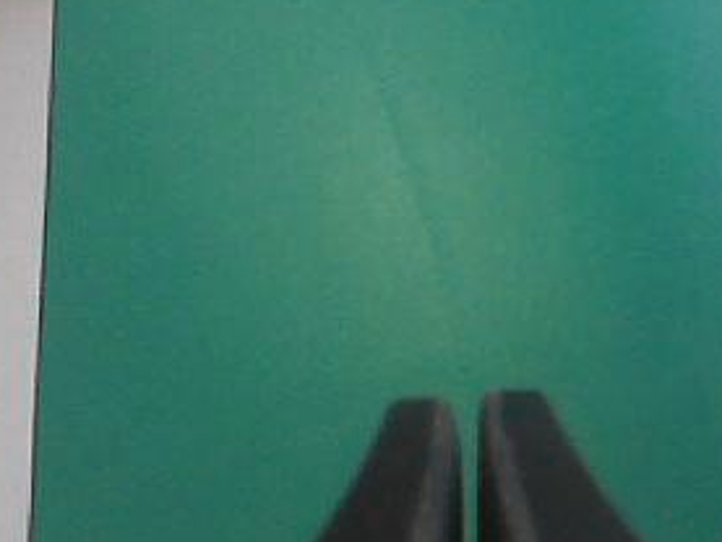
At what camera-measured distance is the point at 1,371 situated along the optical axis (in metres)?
1.765

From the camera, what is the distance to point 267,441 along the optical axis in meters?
0.518

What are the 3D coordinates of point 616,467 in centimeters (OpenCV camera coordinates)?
(8.8, 6.8, 44.7)

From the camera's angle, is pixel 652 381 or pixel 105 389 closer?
pixel 652 381

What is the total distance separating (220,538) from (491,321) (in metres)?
0.134

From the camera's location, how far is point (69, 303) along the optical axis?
591 millimetres

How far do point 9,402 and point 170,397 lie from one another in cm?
125.7

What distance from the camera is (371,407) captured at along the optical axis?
500 millimetres

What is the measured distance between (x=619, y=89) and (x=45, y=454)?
0.940 feet

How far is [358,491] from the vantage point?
10.0cm

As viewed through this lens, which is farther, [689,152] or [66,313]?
[66,313]

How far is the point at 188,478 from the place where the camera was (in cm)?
53.0

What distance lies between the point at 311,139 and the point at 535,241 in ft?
0.393

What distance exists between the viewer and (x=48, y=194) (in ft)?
2.036

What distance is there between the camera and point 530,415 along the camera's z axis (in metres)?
0.110

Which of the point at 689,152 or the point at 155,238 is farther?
the point at 155,238

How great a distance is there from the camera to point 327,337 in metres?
0.520

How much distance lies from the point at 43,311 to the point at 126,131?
9.0 cm

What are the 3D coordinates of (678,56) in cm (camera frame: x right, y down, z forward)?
(12.3, -8.3, 48.7)

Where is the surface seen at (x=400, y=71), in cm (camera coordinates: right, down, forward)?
(1.7, -8.5, 54.6)

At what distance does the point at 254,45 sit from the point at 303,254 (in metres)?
0.112
